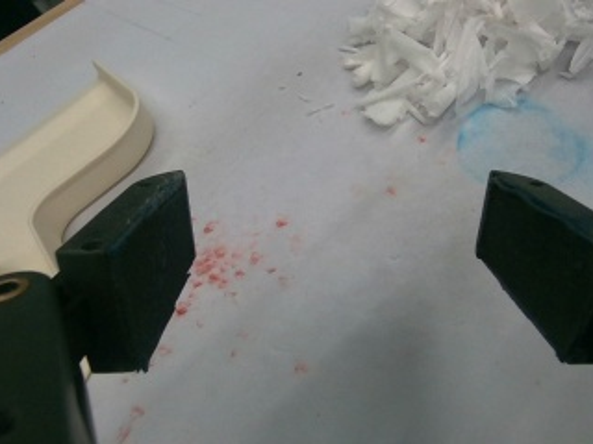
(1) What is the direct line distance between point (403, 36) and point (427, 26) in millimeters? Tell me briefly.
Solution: Straight-line distance, point (403, 36) to point (427, 26): 24 mm.
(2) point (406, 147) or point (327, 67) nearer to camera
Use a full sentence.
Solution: Point (406, 147) and point (327, 67) differ in depth, and the closer of them is point (406, 147).
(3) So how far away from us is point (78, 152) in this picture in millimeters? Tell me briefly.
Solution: The camera's distance to point (78, 152) comes out to 229 mm.
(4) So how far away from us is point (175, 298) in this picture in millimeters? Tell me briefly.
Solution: Point (175, 298) appears at a camera distance of 97 mm.
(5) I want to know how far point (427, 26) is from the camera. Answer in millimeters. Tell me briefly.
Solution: The camera is separated from point (427, 26) by 207 mm.
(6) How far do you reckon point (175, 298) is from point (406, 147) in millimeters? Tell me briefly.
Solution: Straight-line distance, point (175, 298) to point (406, 147): 115 mm.
